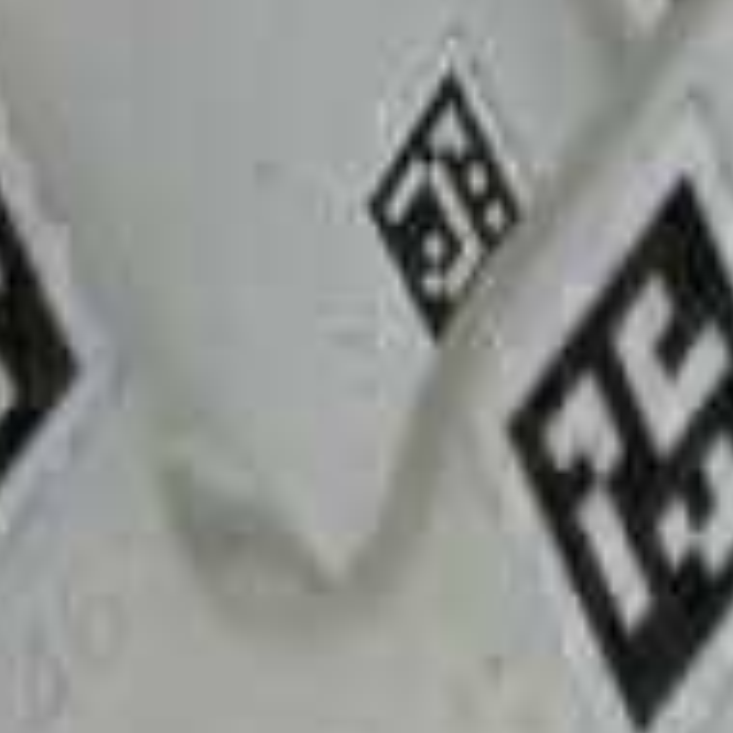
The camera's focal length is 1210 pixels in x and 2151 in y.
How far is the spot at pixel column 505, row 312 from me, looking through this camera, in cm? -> 10.6cm.
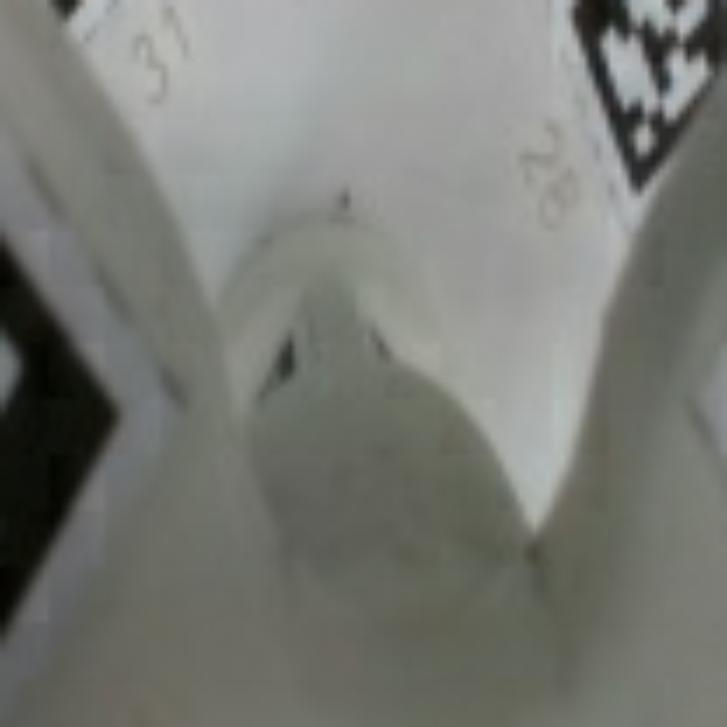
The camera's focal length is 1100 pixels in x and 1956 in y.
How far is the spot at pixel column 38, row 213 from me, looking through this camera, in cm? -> 5.7cm.
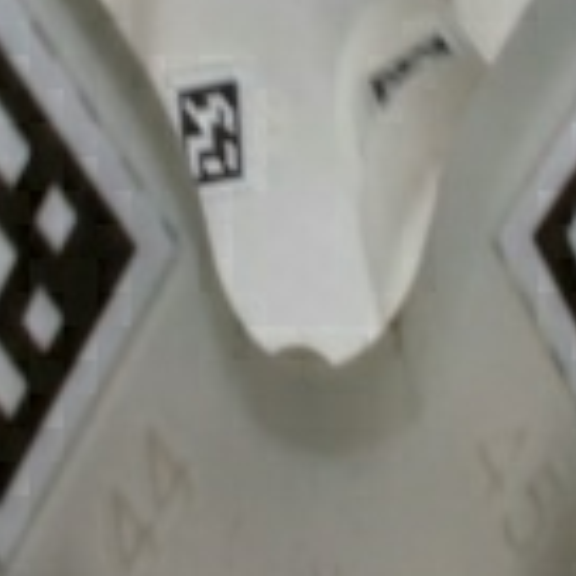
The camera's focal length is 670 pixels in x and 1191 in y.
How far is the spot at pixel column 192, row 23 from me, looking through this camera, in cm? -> 21.0cm.
